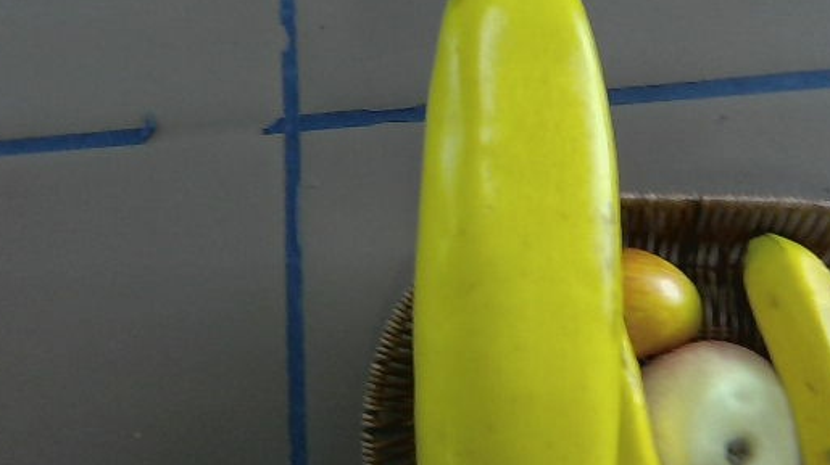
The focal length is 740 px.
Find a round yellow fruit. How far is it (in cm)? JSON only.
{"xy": [659, 295], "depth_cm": 34.3}
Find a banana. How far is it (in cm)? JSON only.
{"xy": [516, 255], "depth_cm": 13.3}
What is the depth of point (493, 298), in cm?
13.2
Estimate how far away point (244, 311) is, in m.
0.428
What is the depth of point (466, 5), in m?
0.155
